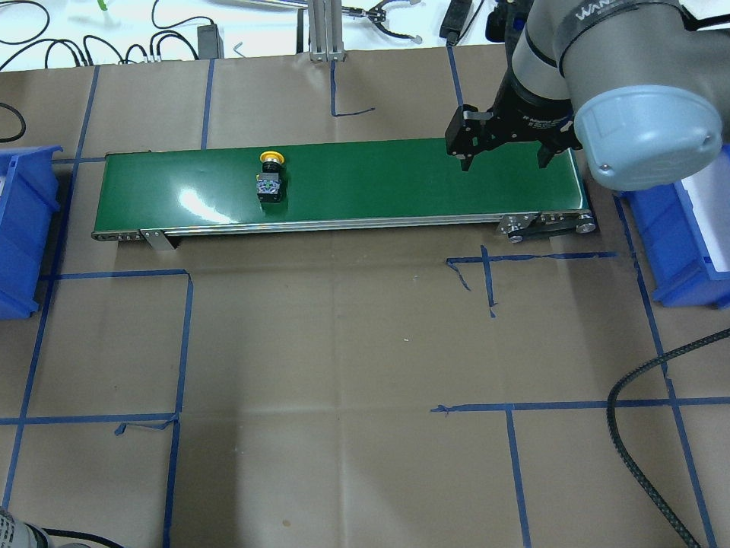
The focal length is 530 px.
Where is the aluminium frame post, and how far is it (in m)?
(326, 46), 1.038 m
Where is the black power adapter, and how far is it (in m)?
(211, 43), 1.209 m
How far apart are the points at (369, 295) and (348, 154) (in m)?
0.242
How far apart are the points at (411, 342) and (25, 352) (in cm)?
61.7
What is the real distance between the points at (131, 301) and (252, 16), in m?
0.759
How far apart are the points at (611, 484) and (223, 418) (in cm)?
55.3
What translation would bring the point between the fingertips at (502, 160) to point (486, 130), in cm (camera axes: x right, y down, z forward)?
-4.1, -1.7, -7.2
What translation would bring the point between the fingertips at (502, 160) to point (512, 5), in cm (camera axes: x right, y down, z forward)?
-3.4, -12.1, -13.2
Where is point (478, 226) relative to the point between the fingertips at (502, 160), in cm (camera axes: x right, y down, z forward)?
4.4, 5.7, 25.0
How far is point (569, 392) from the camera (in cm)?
78.1
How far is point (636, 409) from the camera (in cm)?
76.7
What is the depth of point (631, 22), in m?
0.335
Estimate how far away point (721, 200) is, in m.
0.861
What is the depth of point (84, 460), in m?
0.775
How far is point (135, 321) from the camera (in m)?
0.865
